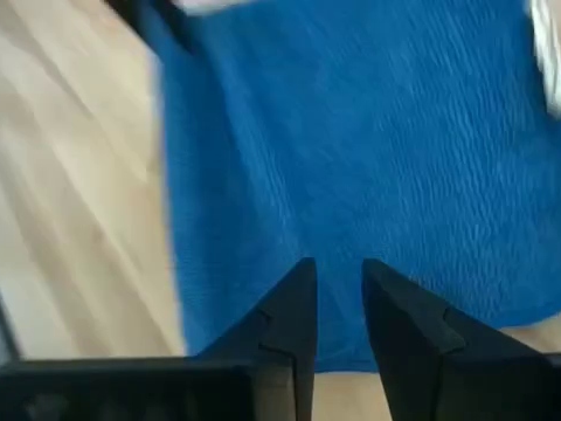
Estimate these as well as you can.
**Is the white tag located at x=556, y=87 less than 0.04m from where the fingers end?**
Nope.

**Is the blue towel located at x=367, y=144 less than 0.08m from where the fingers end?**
Yep.

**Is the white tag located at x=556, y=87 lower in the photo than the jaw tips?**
Nope.

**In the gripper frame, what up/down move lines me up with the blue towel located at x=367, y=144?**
Up 0.028m.

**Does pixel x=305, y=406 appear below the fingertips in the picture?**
Yep.

